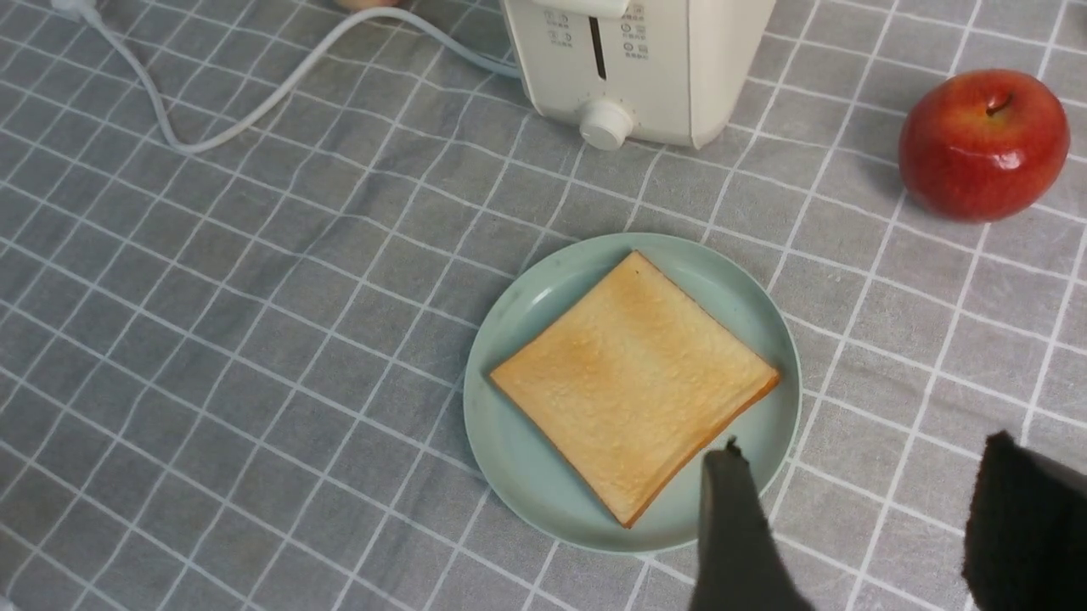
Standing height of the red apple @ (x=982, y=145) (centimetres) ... 6.9
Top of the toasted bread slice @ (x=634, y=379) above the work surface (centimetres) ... 3.3
